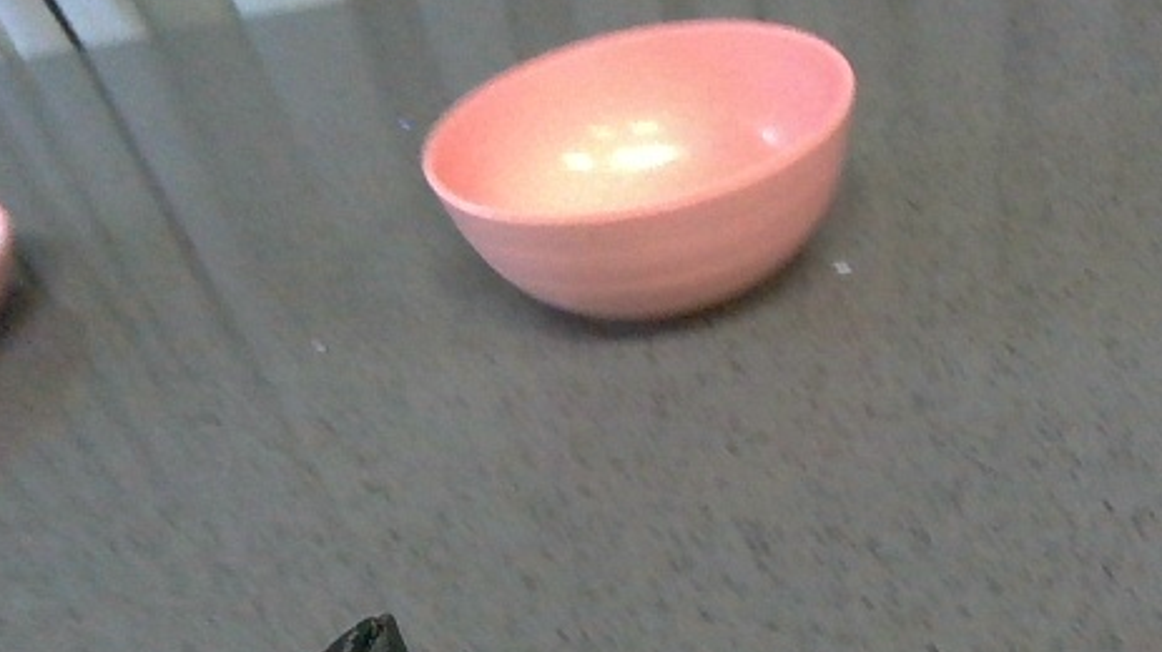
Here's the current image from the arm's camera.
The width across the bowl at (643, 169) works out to 11.5 centimeters.
